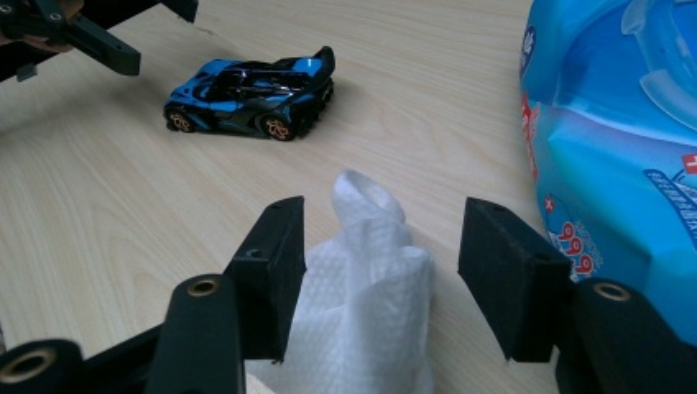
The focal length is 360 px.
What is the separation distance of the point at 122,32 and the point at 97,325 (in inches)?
17.86

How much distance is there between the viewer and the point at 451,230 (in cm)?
17.6

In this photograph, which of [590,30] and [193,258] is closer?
[590,30]

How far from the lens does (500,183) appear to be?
189mm

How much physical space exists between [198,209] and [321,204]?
81mm

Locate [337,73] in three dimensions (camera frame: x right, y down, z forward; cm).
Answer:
(-0.8, -10.2, 29.4)

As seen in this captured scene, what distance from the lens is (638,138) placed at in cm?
12.4

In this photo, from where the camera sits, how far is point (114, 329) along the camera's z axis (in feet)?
0.592

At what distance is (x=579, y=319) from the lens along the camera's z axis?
63mm

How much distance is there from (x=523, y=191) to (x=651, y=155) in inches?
2.58

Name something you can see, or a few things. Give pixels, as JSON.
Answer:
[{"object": "crumpled white wipe", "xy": [370, 302]}]

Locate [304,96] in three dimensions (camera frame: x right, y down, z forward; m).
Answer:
(-0.029, -0.067, 0.237)

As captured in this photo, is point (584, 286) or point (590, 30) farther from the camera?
point (590, 30)

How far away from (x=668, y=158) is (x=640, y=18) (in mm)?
63

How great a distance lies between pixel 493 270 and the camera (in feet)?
0.275

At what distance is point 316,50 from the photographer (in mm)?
327

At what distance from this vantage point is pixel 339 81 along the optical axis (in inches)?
11.22

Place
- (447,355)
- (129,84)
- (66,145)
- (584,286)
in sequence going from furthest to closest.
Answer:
(129,84) → (66,145) → (447,355) → (584,286)
